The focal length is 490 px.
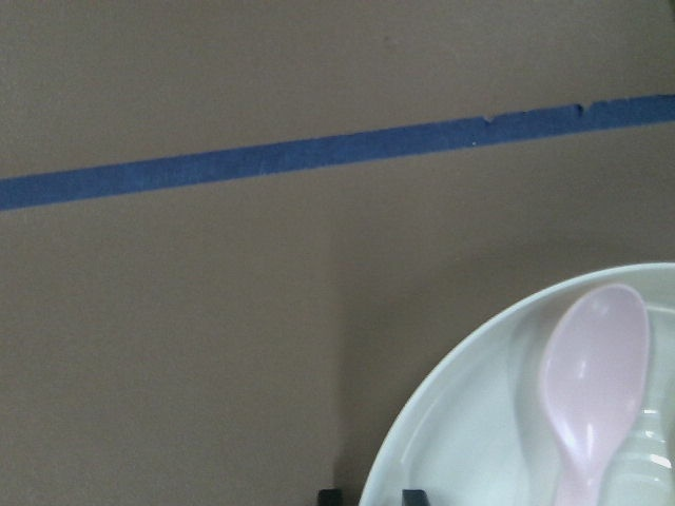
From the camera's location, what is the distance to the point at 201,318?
15.6 cm

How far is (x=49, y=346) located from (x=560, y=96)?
18.3cm

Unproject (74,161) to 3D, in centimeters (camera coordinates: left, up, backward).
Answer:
(8.3, 3.0, -15.5)

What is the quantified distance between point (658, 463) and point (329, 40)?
0.561 ft

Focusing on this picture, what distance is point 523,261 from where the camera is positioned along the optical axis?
160mm

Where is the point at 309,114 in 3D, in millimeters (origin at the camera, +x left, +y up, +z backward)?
(9, 46, -158)

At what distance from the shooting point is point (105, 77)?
0.16 m

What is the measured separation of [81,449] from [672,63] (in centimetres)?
23.0

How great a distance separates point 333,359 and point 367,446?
0.03 meters

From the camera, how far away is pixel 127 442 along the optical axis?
0.15m

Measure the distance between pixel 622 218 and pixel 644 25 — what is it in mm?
65

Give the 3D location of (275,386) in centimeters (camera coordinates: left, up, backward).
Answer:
(2.0, -4.2, -15.7)

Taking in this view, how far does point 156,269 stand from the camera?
15.6 centimetres

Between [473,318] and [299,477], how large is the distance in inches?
2.98

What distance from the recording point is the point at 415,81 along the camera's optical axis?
159 mm

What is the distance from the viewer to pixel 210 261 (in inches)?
6.16

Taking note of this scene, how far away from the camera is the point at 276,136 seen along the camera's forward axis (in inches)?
6.21

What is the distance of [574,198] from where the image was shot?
16.1cm
